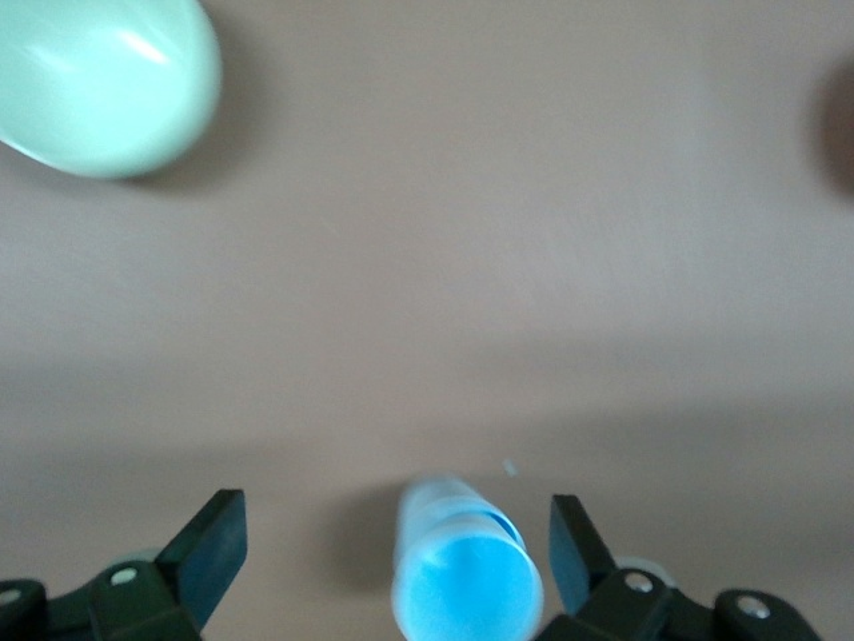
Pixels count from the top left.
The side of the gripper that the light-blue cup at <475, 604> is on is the right.
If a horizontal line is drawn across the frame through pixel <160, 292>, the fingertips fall below it.
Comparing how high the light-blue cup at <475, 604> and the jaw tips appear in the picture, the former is lower.
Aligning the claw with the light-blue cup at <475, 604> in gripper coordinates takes 1.4 inches right and 4.3 inches down.
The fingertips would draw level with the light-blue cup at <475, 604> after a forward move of 4.9 inches.
